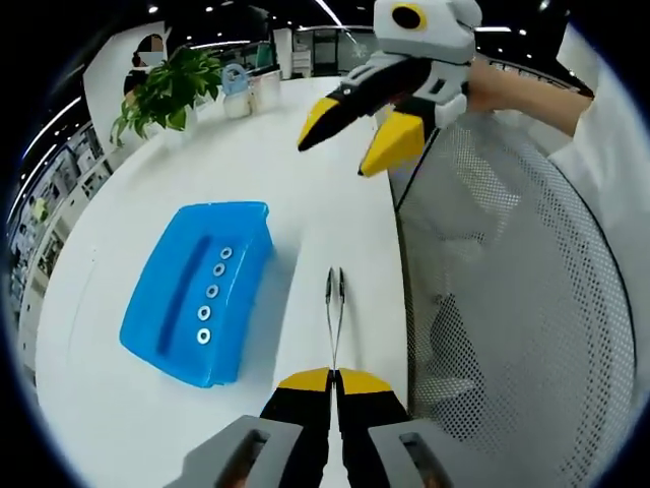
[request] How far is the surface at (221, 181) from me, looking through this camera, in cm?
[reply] 31.2 centimetres.
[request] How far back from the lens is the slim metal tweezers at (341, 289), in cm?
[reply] 19.8 centimetres.
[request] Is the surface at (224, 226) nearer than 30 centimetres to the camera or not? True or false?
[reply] True.
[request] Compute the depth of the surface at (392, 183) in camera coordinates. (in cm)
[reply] 31.1 centimetres.
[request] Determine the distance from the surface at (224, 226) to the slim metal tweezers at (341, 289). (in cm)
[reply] 14.6 centimetres.
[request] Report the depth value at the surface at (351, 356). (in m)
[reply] 0.165 metres.
